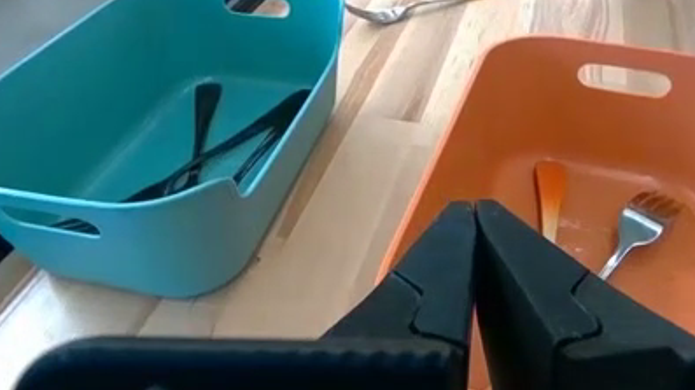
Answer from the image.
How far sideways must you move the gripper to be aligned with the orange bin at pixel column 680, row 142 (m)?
It comes to 0.128 m right.

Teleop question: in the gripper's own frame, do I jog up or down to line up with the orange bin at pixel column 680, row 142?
In the tool frame, pointing straight at the orange bin at pixel column 680, row 142 requires the gripper to move down.

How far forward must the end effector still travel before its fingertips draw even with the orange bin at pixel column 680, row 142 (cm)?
19.1 cm or so.

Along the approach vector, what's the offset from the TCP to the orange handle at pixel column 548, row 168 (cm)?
Still 20.3 cm.

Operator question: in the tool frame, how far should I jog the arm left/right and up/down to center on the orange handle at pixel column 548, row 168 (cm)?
It's 6.0 cm right and 7.7 cm down in the gripper's frame.

